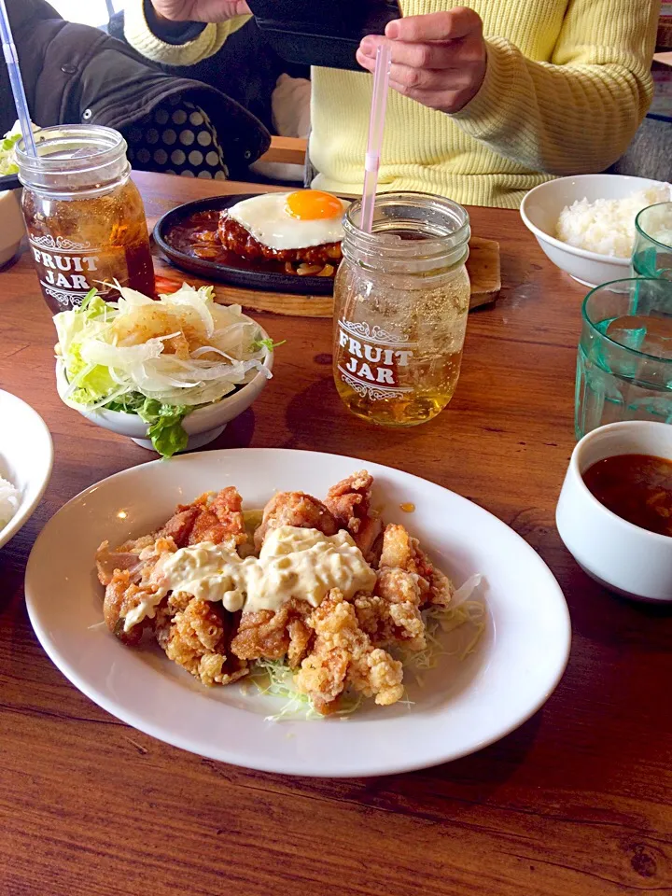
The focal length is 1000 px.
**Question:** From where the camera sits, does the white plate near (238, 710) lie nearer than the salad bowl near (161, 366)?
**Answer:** yes

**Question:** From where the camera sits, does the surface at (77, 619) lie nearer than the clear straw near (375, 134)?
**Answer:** yes

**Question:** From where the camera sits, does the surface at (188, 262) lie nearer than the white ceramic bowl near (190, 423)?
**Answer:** no

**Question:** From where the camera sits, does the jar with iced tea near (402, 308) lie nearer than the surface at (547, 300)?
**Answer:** yes

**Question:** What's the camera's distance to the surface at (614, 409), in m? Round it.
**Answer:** 0.58 metres

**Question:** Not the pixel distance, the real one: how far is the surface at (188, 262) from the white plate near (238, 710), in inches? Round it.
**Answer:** 16 inches

